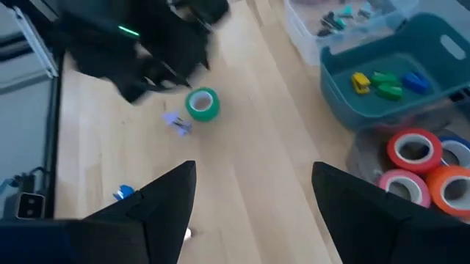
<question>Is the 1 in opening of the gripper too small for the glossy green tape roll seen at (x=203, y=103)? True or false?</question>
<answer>true</answer>
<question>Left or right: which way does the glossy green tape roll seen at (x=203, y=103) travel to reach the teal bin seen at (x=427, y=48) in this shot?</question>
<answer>right</answer>
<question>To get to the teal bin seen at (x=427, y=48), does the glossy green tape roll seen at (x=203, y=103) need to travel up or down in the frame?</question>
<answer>up</answer>
